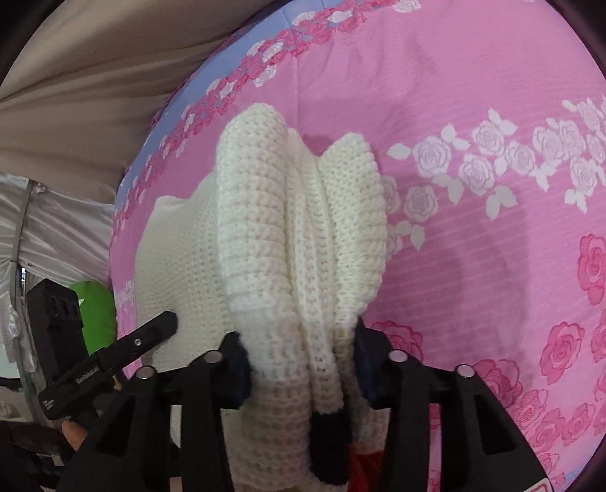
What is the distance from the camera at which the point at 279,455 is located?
0.080 meters

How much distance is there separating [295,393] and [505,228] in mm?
128

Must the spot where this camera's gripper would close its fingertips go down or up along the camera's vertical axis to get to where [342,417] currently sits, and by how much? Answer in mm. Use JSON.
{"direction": "down", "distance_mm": 41}

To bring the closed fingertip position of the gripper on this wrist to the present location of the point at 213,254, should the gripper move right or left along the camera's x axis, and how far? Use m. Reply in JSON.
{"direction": "left", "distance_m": 0.054}

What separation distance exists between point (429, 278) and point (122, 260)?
0.660m

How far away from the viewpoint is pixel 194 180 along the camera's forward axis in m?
0.269

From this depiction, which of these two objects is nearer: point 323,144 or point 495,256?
point 495,256

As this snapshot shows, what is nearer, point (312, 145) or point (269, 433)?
point (269, 433)

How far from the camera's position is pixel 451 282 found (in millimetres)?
103

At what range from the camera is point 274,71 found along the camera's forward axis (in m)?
0.212

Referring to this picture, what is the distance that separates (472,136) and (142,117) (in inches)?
33.83

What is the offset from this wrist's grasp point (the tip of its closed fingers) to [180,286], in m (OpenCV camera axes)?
(-0.086, -0.015, 0.016)

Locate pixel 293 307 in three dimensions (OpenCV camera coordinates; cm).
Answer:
(-0.4, 2.1, 9.2)

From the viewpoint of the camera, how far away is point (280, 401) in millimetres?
84

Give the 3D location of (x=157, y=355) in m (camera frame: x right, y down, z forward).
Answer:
(-0.118, 0.081, 0.149)

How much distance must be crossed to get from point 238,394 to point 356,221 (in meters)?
0.089

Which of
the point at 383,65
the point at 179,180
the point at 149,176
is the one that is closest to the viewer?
the point at 383,65

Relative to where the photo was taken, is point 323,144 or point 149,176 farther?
point 149,176

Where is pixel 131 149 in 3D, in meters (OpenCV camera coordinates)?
(-0.645, -0.394, 0.632)

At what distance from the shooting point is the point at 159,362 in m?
0.148

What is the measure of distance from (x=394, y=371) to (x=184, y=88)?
2.392 feet

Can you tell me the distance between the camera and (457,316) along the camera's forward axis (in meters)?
0.098

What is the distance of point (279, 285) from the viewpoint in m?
0.091

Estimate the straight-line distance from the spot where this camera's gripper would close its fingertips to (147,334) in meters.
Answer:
0.119

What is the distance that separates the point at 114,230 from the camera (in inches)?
26.10

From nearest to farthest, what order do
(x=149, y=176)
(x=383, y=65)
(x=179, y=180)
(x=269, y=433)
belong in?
(x=269, y=433) → (x=383, y=65) → (x=179, y=180) → (x=149, y=176)

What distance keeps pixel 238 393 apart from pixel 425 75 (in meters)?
0.211
